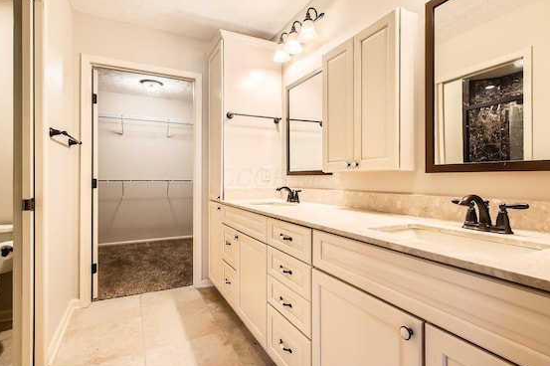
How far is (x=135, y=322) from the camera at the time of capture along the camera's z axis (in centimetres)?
213

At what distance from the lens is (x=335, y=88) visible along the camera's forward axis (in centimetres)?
174

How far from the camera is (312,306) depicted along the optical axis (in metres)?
1.17

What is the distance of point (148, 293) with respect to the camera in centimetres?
264

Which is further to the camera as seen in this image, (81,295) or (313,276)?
(81,295)

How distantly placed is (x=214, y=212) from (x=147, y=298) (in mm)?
929

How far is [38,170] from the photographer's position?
1.55 m

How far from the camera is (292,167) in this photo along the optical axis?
2.48 m

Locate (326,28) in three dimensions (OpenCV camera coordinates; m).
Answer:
(0.38, -1.12, 2.04)

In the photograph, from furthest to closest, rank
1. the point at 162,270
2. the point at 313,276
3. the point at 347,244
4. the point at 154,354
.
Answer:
the point at 162,270 > the point at 154,354 > the point at 313,276 > the point at 347,244

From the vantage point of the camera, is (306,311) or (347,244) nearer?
(347,244)

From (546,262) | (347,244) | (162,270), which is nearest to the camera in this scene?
(546,262)

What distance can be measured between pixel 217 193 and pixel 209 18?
1521 millimetres

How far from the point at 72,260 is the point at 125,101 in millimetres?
2888

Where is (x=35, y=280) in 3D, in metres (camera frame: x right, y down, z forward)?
(-1.27, 0.52, 1.56)

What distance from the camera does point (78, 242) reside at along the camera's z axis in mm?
2432

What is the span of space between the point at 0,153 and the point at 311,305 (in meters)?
2.37

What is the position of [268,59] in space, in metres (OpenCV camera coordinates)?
(-0.06, -1.14, 2.62)

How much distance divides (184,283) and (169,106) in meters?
3.02

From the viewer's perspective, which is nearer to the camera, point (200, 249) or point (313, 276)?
point (313, 276)

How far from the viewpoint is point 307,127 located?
227 centimetres

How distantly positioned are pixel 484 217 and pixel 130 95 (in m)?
4.81

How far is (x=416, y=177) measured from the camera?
4.59ft
